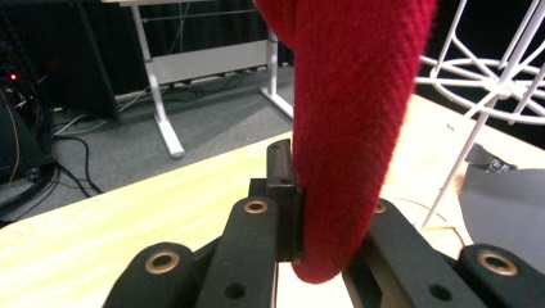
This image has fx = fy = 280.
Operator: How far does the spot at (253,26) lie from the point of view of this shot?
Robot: 183.0cm.
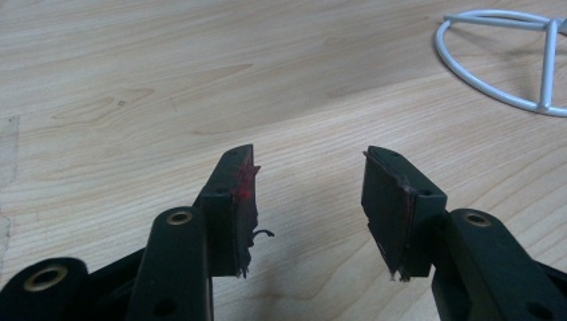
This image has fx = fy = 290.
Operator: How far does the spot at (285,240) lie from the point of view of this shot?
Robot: 13.4cm.
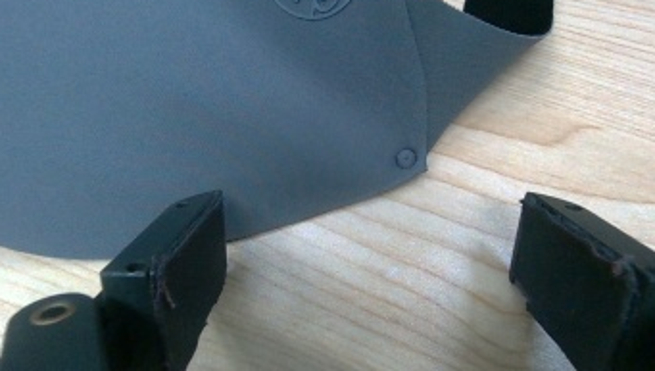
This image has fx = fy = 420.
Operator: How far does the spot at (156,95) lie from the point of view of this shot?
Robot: 10.4cm.
